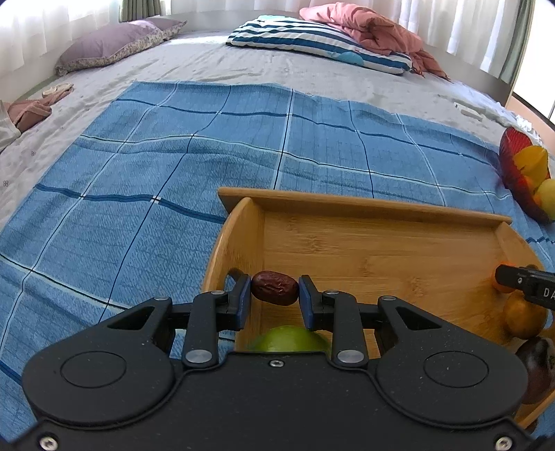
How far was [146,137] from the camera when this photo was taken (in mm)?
299

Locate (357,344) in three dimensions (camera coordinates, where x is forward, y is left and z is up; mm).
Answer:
(65, -23, -36)

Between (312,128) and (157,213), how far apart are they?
239mm

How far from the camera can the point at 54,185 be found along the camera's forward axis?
232 millimetres

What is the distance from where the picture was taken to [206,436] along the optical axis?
0.113ft

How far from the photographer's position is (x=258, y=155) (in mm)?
282

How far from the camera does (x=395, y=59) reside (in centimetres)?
73.5

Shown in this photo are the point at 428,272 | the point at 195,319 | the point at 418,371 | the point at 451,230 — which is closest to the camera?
the point at 418,371

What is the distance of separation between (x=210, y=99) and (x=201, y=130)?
0.115m

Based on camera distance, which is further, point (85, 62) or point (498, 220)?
point (85, 62)

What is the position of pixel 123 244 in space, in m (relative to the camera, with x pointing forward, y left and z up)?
(0.194, 0.131, -0.022)

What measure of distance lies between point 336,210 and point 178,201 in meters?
0.148

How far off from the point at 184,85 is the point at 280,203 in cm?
34.3

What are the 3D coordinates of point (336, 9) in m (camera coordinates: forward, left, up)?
(0.747, -0.234, 0.820)

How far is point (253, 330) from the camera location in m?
0.154

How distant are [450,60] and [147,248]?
1.753m

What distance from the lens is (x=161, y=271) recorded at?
18.4 cm

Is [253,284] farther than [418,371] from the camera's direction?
Yes

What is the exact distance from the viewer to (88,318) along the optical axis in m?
0.148

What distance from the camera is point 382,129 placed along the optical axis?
0.384m

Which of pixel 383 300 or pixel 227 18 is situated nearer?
pixel 383 300

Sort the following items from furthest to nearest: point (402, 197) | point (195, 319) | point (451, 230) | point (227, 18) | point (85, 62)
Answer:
1. point (227, 18)
2. point (85, 62)
3. point (402, 197)
4. point (451, 230)
5. point (195, 319)

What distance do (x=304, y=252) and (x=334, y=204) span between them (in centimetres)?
5.4
